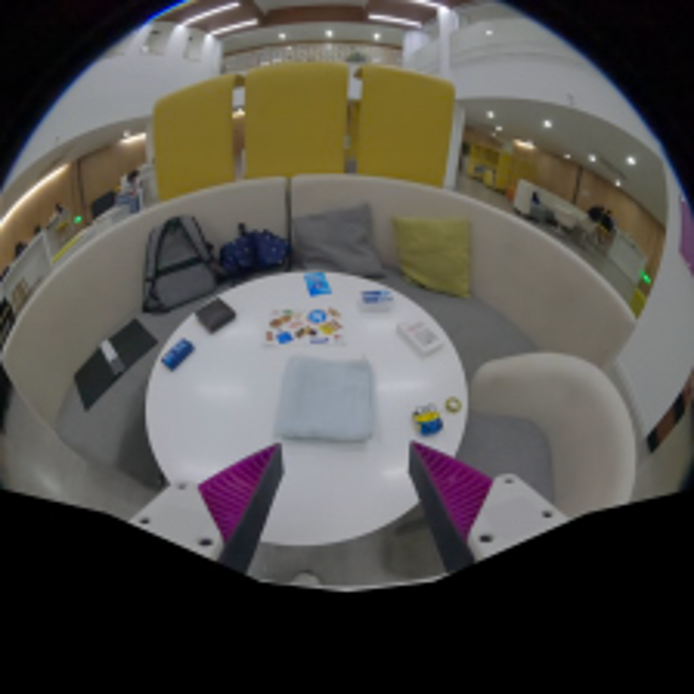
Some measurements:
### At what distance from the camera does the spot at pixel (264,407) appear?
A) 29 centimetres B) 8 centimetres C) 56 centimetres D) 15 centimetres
C

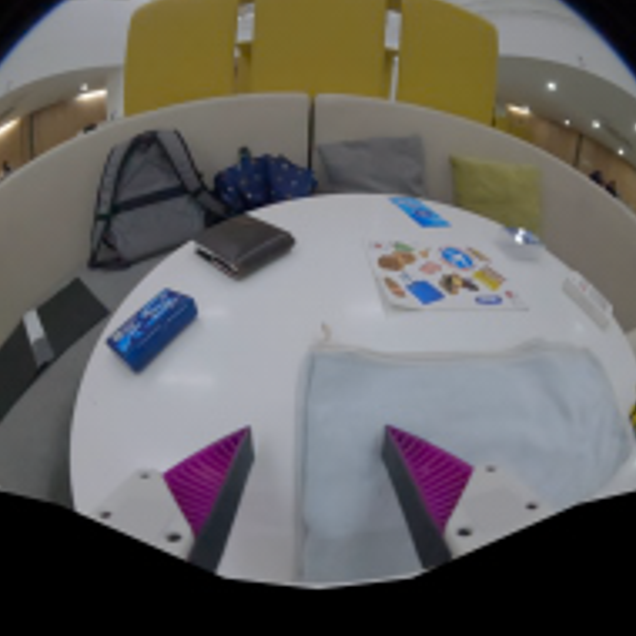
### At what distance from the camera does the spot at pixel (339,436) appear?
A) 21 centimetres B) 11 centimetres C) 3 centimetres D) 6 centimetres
A

